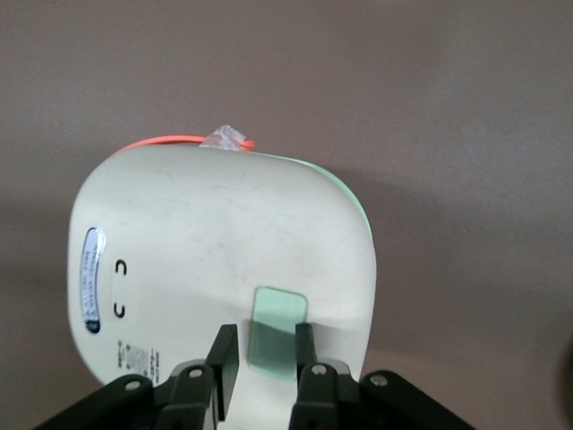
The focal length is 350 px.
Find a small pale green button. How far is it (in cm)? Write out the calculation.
Position in the image: (279, 309)
Opposite edges: (268, 375), (283, 290)
Size in pixels = √((283 - 268)² + (375 - 290)²) = 86 px
True size ≈ 4.2 cm
Distance = focal length · true size / size in pixels = 350 · 4.2 / 86 = 17.1 cm
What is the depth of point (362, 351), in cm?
15.6
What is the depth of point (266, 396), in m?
0.166
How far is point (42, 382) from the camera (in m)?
0.432
